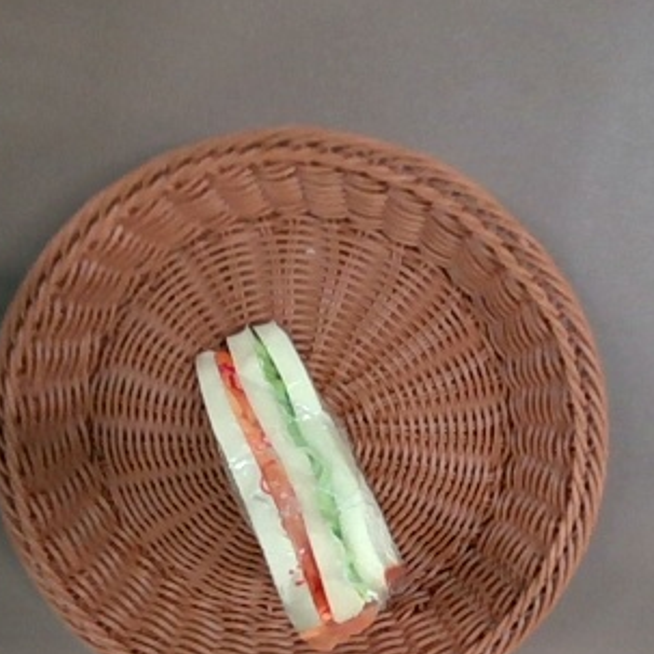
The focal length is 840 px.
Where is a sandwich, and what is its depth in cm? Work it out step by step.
Location: (316, 514)
Edge pixels: (245, 507), (353, 460)
Span in the image = sqrt((353 - 245)**2 + (507 - 460)**2) = 118 px
Physical span ~ 5.1 cm
Distance from the camera = focal length * physical span / span in the image = 840 * 5.1 / 118 = 36.3 cm
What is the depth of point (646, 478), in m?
0.45
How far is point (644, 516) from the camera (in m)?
0.45
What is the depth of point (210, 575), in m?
0.46
